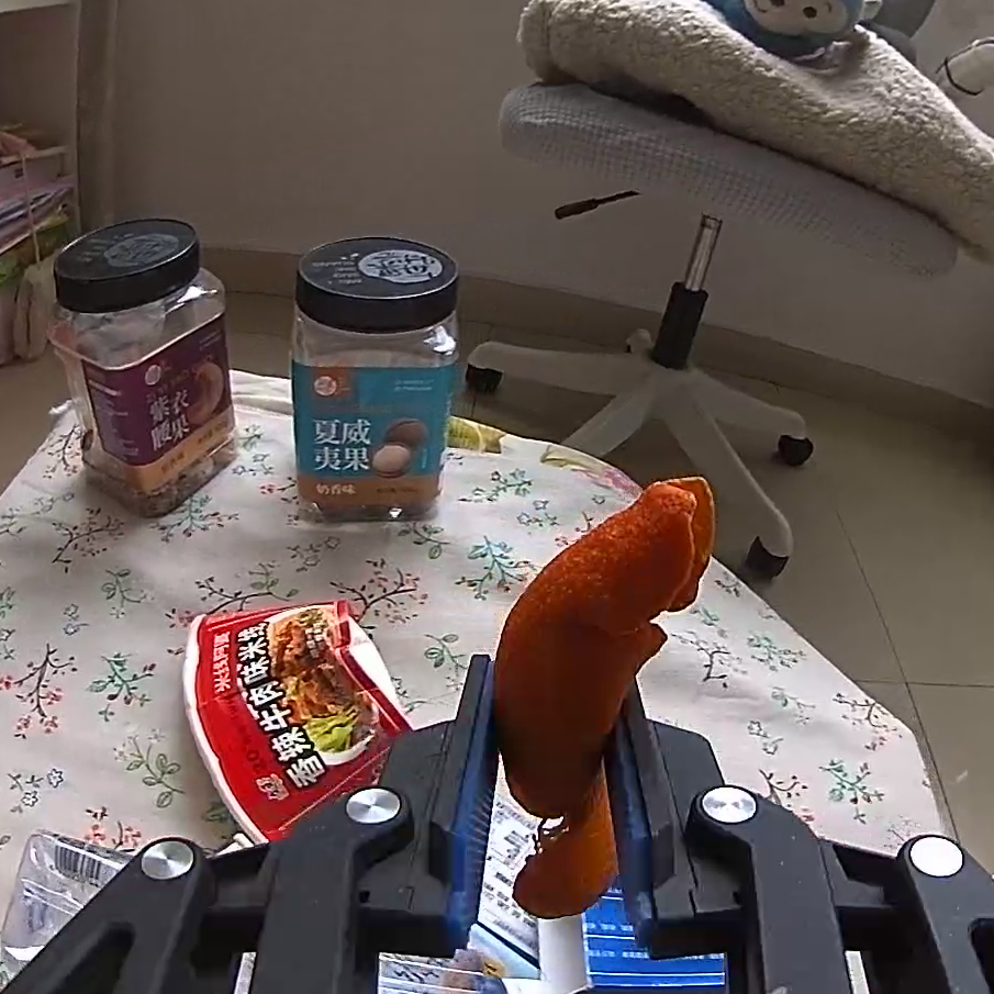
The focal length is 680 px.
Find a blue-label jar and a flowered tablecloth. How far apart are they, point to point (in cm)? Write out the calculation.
Blue-label jar: pixel (375, 390), depth ≈ 35.7 cm
Flowered tablecloth: pixel (15, 665), depth ≈ 27.9 cm
Difference in the image plane ≈ 24.8 cm
Depth difference = 35.7 − 27.9 = 7.8 cm
Total distance = √(difference in the image plane² + depth difference²) = √(24.8² + 7.8²) = 26.0 cm
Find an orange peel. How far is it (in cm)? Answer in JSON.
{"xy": [598, 665], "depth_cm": 9.2}
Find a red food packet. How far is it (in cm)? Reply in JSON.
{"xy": [290, 697], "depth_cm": 26.6}
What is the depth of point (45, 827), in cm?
22.3
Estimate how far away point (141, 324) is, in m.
0.312
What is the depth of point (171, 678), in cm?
30.5
